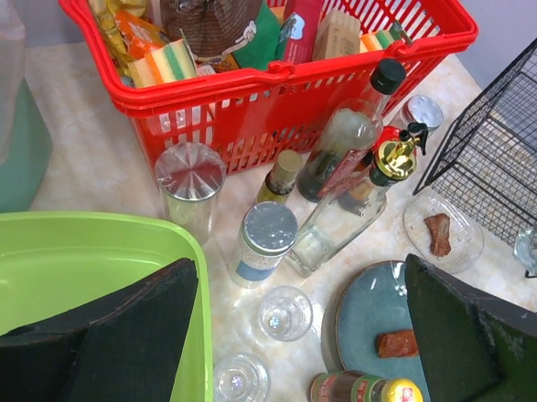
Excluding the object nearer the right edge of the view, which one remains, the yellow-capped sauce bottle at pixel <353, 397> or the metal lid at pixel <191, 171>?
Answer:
the metal lid
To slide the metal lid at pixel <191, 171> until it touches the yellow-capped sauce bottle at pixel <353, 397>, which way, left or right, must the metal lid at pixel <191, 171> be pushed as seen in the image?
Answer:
right
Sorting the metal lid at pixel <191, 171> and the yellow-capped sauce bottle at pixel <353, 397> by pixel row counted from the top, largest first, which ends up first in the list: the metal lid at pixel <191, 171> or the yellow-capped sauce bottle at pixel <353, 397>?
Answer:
the yellow-capped sauce bottle
